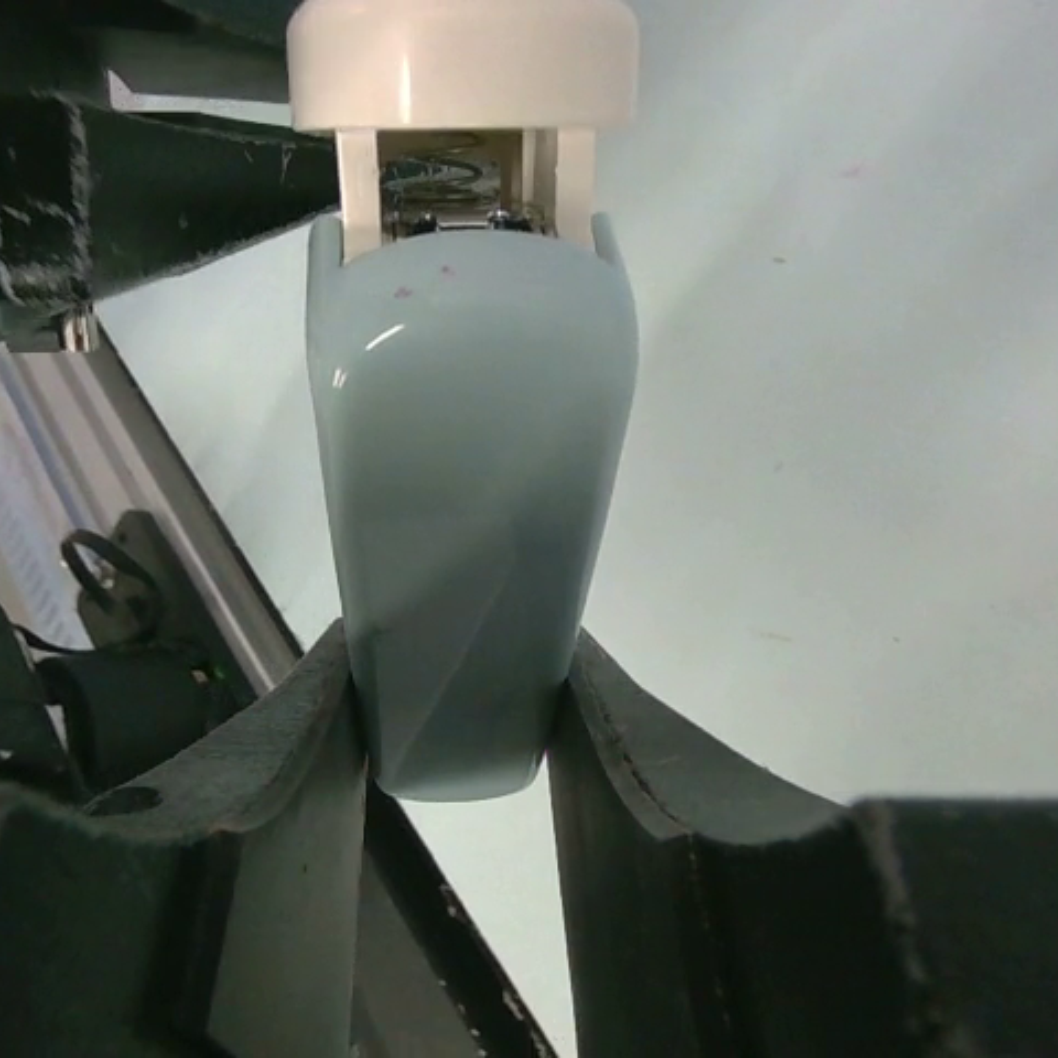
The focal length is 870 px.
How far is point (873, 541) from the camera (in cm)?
21.6
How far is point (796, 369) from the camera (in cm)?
22.9
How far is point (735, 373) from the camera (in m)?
0.239
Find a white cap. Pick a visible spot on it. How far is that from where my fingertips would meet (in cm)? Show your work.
Where the fingertips would meet: pixel (459, 632), depth ≈ 14.9 cm
White cap: pixel (375, 65), depth ≈ 7.2 cm
Forward = object depth − fingertip depth = 7.2 − 14.9 = -7.7 cm
Right of the fingertips ≈ -0.6 cm
Down from the fingertips ≈ -5.7 cm
Total distance = √(forward² + right² + down²) = √((-7.7)² + (-0.6)² + (-5.7)²) = 9.6 cm
